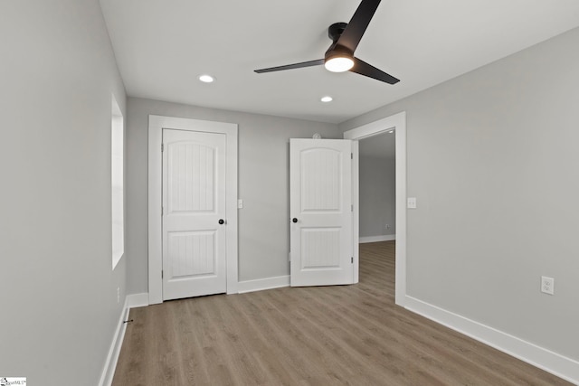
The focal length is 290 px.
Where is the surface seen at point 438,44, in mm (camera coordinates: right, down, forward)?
(1144, -1141, 2211)

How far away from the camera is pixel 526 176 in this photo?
2.27m

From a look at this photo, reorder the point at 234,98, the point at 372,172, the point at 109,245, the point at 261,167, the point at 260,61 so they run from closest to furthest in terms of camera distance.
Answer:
the point at 109,245 < the point at 260,61 < the point at 234,98 < the point at 261,167 < the point at 372,172

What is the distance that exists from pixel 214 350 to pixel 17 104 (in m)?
2.25

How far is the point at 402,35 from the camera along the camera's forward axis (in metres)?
2.09

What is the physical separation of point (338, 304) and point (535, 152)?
7.89 ft

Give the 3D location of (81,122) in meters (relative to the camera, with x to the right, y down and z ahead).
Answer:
(-0.97, -0.33, 1.34)

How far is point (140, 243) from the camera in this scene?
3.39 metres

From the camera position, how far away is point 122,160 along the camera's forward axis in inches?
114

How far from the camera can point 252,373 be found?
2064 millimetres

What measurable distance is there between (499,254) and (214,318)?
9.02 ft

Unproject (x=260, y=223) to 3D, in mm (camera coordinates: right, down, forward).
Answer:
(-412, 431, 4031)

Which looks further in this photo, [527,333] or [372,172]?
[372,172]

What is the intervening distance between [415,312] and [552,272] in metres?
1.38

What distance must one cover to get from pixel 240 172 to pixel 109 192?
6.49ft

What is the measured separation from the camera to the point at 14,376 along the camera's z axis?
717mm

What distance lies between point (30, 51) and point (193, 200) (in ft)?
9.57

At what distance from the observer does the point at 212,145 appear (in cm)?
375

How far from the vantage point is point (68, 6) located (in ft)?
3.79

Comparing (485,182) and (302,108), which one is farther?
(302,108)

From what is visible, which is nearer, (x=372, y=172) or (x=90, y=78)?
(x=90, y=78)

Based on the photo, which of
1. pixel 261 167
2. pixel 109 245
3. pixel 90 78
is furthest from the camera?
pixel 261 167

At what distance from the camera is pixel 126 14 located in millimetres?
1846
